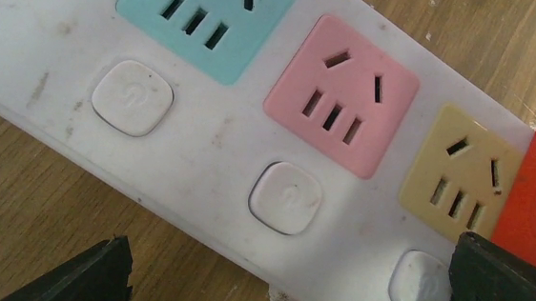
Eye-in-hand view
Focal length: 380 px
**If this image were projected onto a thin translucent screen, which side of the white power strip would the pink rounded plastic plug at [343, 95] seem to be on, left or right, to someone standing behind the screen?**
left

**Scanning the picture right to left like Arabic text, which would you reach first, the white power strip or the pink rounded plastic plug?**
the pink rounded plastic plug

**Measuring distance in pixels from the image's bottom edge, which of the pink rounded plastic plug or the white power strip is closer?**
the white power strip

